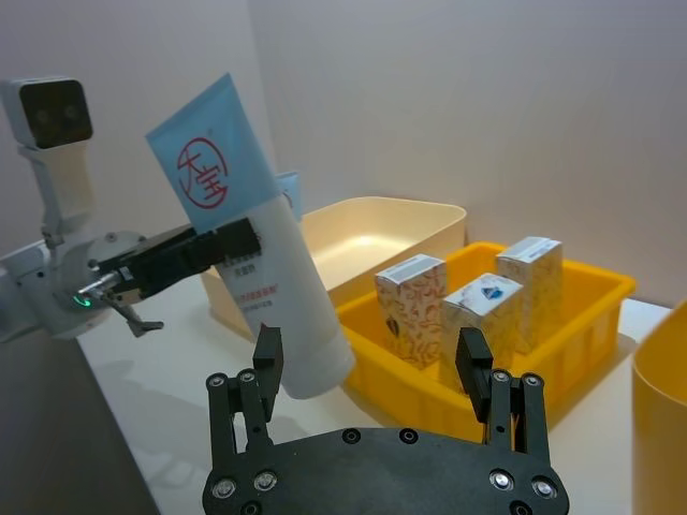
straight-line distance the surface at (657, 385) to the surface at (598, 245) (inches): 11.6
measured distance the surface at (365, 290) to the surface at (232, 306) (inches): 7.1
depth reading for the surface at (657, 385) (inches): 9.4
